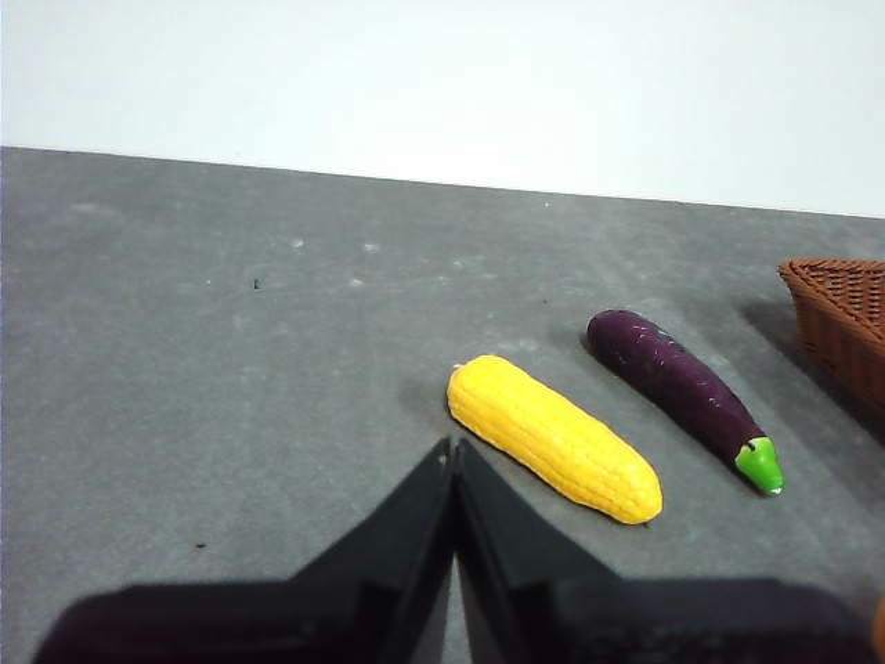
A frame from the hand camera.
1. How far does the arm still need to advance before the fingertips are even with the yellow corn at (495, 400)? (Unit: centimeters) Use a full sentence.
Measured along the approach axis, the fingertips are short of the yellow corn at (495, 400) by 20.0 cm.
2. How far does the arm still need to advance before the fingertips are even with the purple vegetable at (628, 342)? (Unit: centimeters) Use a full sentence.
Measured along the approach axis, the fingertips are short of the purple vegetable by 28.9 cm.
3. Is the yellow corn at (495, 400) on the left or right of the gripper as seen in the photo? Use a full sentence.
To grasp the yellow corn at (495, 400), the jaws have to slide right.
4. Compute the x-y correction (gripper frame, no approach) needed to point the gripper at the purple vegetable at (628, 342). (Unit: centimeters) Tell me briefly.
You'd move 12.1 cm right and 8.6 cm down.
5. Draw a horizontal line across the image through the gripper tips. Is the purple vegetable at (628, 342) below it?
No.
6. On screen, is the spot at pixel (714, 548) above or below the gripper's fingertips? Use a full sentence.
The spot at pixel (714, 548) appears below the gripper's fingertips in the photo.
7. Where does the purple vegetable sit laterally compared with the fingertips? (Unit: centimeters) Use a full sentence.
The lateral offset of the purple vegetable from the gripper fingertips is 12.1 cm right.
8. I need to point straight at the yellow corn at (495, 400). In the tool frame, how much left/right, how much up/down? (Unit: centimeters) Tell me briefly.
You'd move 2.4 cm right and 8.6 cm down.
